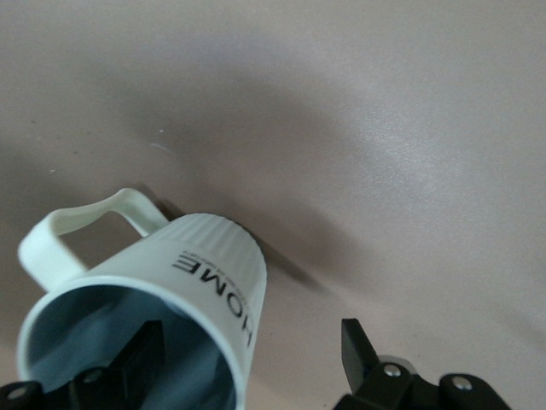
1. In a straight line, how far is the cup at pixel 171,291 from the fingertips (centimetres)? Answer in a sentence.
The distance from the fingertips to the cup at pixel 171,291 is 6.8 centimetres.
